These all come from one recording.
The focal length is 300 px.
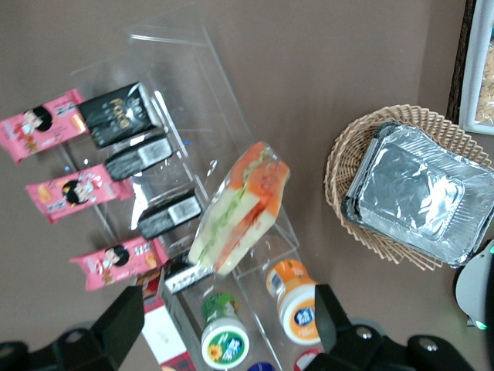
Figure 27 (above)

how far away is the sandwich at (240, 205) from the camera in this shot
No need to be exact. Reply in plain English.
From where the picture was taken, the sandwich at (240, 205) is about 23 cm away.
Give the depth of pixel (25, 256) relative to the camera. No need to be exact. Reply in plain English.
Relative to the camera, pixel (25, 256) sits at a depth of 45 cm.
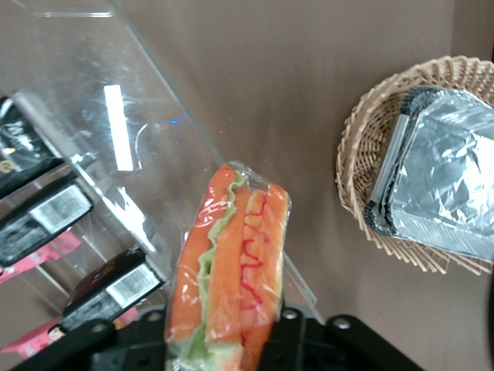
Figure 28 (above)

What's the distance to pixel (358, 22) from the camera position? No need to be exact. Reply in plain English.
Pixel (358, 22) lies at roughly 33 cm from the camera.
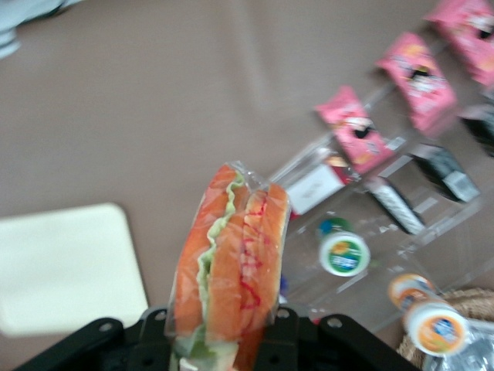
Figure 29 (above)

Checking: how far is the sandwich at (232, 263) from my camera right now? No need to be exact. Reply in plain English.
The sandwich at (232, 263) has a depth from the camera of 11 cm.
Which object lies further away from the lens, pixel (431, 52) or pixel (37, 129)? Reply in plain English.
From the camera's viewpoint, the farther of pixel (431, 52) and pixel (37, 129) is pixel (37, 129).
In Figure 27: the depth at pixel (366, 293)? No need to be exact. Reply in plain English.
The depth of pixel (366, 293) is 56 cm.
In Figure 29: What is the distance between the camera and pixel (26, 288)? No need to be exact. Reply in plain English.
The camera is separated from pixel (26, 288) by 66 cm.
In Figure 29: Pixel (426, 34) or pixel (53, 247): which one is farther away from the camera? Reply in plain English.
Measured from the camera, the farther of pixel (426, 34) and pixel (53, 247) is pixel (53, 247).
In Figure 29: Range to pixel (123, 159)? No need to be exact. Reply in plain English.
The z-distance from the camera to pixel (123, 159) is 57 cm.
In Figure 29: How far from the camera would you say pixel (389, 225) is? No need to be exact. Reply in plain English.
Pixel (389, 225) appears at a camera distance of 50 cm.
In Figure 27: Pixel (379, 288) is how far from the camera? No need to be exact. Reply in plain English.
The camera sees pixel (379, 288) at a depth of 56 cm.
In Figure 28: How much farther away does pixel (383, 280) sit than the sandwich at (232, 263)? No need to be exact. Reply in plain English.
The additional distance from the camera to pixel (383, 280), beyond the sandwich at (232, 263), is 32 cm.
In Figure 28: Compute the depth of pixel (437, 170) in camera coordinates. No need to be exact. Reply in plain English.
Pixel (437, 170) lies at roughly 34 cm from the camera.
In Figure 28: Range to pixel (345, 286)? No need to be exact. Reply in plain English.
Pixel (345, 286) is at a depth of 42 cm.
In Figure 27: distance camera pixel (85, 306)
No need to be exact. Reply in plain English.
The range from the camera to pixel (85, 306) is 48 cm.
